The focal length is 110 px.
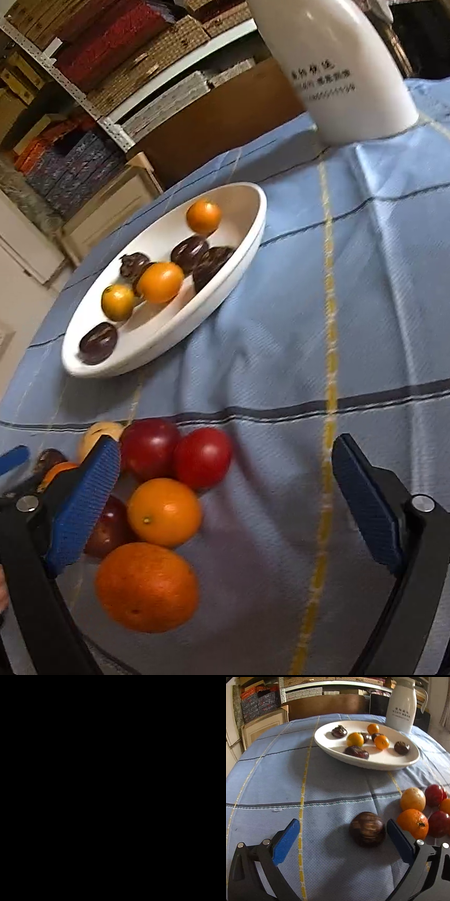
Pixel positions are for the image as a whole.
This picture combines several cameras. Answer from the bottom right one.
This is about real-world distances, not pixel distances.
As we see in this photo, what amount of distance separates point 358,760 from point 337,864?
13.6cm

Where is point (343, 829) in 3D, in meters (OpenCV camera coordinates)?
(0.007, 0.048, 0.121)

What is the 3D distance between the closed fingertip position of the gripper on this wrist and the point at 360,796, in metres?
0.04

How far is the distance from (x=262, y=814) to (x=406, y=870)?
0.21m

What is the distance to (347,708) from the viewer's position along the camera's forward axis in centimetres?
88.4

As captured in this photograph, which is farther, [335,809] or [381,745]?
[381,745]

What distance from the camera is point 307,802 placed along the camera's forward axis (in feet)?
0.48

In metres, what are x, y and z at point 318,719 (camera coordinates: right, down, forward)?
(-0.105, -0.357, 0.449)

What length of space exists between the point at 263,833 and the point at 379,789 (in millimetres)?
187

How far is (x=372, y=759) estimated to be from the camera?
0.646ft

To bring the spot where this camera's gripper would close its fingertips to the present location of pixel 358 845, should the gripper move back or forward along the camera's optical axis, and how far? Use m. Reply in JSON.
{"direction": "back", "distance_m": 0.024}

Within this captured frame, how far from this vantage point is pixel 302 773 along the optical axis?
0.19 m

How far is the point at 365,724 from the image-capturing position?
300 mm

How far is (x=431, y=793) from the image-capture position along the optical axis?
0.394 ft

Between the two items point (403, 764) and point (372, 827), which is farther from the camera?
point (403, 764)

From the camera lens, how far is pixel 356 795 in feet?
0.50

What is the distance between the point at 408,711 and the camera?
280 mm

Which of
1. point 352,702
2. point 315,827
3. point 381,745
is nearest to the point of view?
point 315,827

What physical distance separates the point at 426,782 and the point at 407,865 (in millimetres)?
176

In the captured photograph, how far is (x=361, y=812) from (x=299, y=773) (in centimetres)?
12.9

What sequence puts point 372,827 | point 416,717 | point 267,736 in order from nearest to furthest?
point 372,827 → point 267,736 → point 416,717

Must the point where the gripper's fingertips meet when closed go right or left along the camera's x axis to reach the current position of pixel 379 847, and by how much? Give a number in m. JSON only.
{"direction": "right", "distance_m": 0.041}

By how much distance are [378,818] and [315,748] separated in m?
0.21

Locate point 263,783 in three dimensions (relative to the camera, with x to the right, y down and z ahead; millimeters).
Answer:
(-148, -12, 172)

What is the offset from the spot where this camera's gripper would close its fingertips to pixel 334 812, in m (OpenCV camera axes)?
(-0.011, -0.007, 0.006)

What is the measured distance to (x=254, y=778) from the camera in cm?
18.3

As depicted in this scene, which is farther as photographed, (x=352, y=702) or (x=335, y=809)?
(x=352, y=702)
